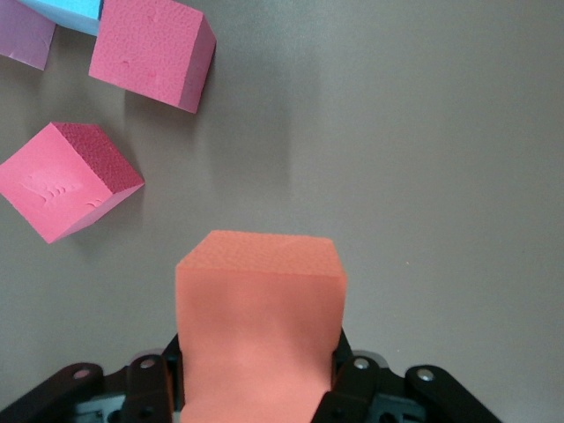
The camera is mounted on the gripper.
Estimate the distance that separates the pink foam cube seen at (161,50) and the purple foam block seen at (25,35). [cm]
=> 11.1 cm
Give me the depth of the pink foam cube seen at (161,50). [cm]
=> 21.5 cm
